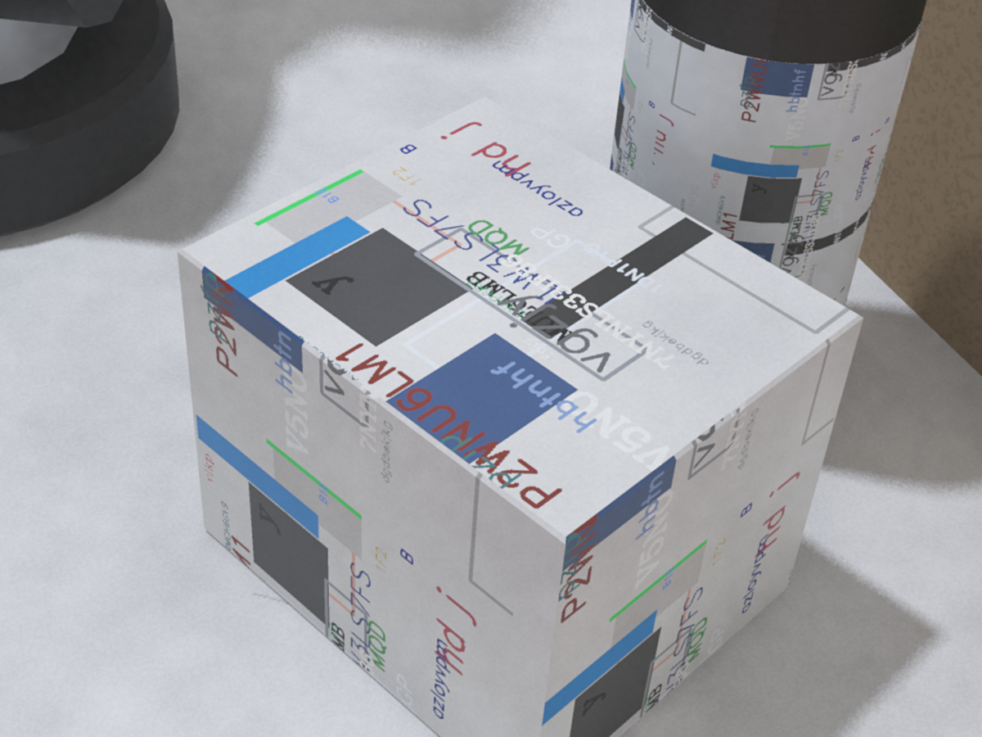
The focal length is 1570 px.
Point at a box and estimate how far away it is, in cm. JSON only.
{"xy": [507, 423], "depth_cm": 29.8}
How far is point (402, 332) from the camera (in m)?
0.316
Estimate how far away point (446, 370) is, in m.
0.309
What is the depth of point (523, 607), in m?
0.298
